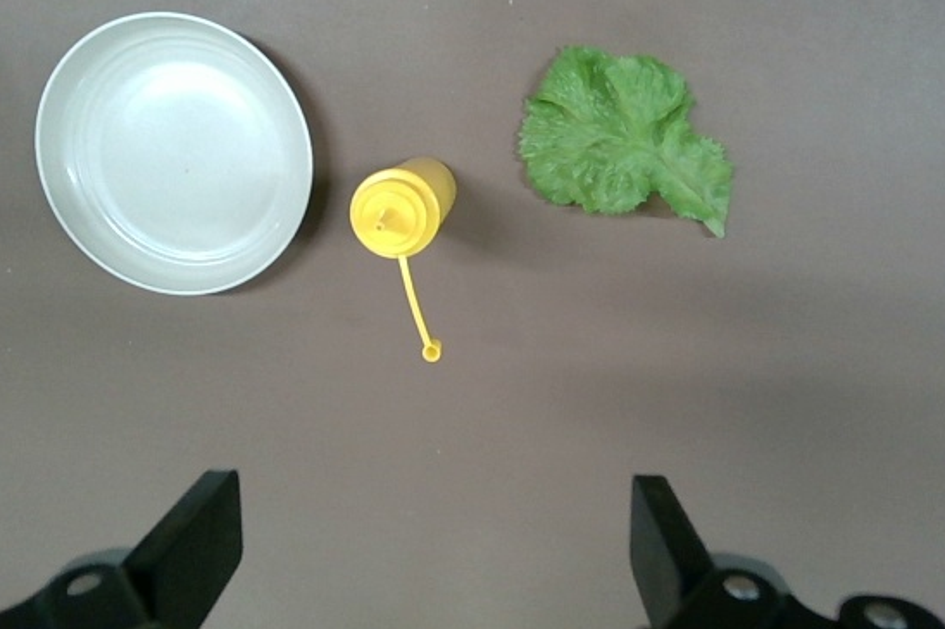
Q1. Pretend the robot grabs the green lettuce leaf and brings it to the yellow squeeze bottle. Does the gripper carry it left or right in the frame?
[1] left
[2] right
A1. [1] left

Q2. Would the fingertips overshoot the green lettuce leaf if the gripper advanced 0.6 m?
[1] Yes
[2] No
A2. [1] Yes

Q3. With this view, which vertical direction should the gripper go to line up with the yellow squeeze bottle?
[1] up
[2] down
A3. [1] up

